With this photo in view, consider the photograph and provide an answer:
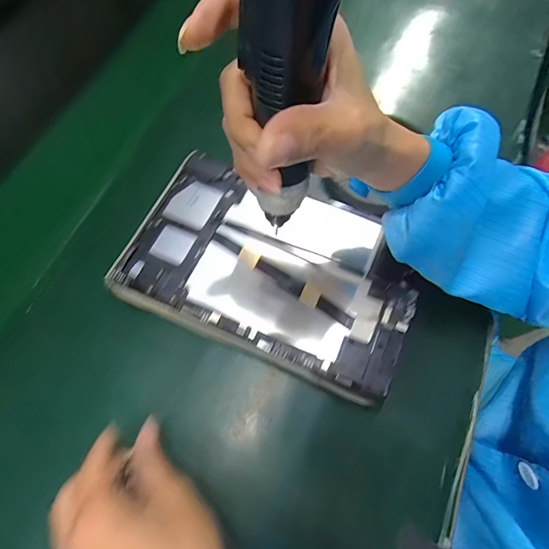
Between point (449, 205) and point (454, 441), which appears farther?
point (454, 441)

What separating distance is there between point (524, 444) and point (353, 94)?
1.041ft

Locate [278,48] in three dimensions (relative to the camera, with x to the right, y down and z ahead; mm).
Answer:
(2, -91, 151)

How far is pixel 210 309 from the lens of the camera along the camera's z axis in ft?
1.01

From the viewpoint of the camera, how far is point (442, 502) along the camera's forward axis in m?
0.28

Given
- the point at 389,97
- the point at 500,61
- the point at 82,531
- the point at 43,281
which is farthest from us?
the point at 389,97

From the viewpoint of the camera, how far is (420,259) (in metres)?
0.27

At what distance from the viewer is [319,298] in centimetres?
31.5

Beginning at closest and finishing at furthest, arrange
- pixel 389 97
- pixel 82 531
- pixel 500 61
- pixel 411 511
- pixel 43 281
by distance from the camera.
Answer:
pixel 82 531
pixel 411 511
pixel 43 281
pixel 500 61
pixel 389 97

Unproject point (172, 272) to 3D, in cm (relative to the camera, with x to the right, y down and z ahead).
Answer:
(-8.7, -0.2, 32.1)

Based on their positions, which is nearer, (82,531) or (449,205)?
(82,531)

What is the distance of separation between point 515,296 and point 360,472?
179mm

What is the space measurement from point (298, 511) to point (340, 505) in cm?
3.2

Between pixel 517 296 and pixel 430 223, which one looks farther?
pixel 517 296

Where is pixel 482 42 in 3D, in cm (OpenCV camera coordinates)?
(24.6, -27.6, 44.7)

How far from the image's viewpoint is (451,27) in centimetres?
45.8

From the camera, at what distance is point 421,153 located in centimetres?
23.2

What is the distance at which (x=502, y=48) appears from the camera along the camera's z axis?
450mm

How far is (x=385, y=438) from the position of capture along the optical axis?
0.30 metres

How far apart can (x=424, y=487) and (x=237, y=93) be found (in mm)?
294

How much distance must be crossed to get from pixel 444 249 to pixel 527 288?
0.267 feet

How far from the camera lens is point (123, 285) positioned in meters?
0.32
